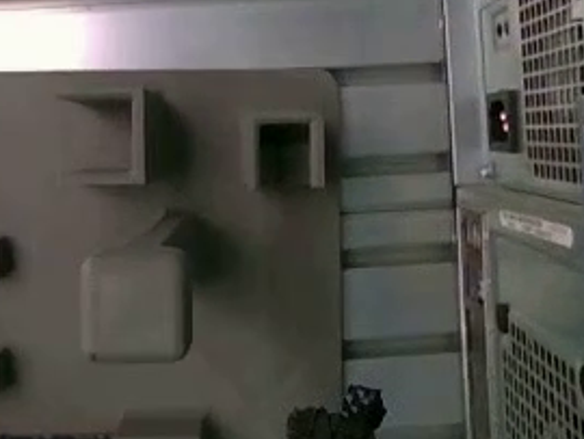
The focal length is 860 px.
Input: What's the camera's distance to the spot at pixel 251,63?
Output: It's roughly 370 millimeters from the lens.
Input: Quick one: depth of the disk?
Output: I don't see any disk in this image.
Input: What's the depth of the spot at pixel 197,89 in this frame?
Output: It's roughly 366 millimeters from the lens.
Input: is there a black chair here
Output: no
